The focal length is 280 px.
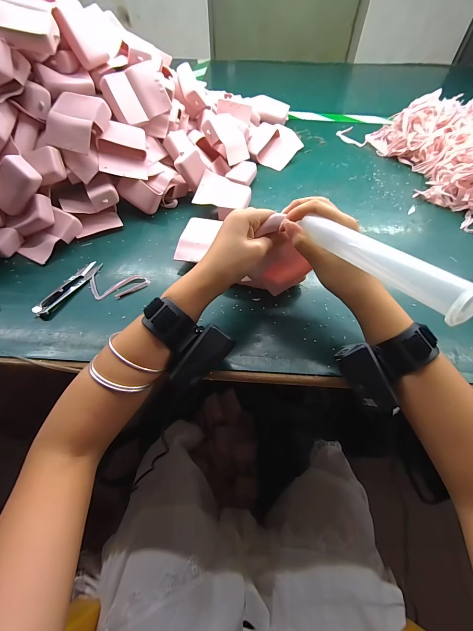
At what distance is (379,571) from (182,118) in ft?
2.61

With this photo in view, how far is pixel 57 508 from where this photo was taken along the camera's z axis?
20.5 centimetres

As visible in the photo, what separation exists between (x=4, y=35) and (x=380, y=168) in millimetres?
615

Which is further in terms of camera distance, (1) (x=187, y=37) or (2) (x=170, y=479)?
(1) (x=187, y=37)

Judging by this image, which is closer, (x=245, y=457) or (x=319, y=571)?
(x=319, y=571)

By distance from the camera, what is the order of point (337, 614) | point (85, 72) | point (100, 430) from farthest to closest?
point (85, 72) → point (337, 614) → point (100, 430)

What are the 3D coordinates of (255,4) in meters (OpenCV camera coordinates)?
(0.091, -1.491, 1.354)

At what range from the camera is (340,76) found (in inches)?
59.62

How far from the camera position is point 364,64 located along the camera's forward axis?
4.595ft

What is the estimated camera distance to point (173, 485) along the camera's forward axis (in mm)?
469

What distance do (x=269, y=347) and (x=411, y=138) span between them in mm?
533

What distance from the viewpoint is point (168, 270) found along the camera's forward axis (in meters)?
0.40

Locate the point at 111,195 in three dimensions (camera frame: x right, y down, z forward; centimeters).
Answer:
(-19.1, -18.4, 43.2)

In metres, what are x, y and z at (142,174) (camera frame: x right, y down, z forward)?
(-0.148, -0.223, 0.447)

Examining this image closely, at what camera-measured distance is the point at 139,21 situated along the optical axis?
4.201ft

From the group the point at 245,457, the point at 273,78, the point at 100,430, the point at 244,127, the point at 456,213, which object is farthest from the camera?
the point at 273,78

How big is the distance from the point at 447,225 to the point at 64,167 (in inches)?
23.56

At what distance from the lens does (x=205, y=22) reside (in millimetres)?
1289

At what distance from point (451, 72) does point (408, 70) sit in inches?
8.03

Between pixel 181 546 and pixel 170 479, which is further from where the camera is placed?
pixel 170 479

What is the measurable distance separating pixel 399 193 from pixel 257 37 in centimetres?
155.6

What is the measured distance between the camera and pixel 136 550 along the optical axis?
1.342 feet

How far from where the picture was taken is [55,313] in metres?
0.35
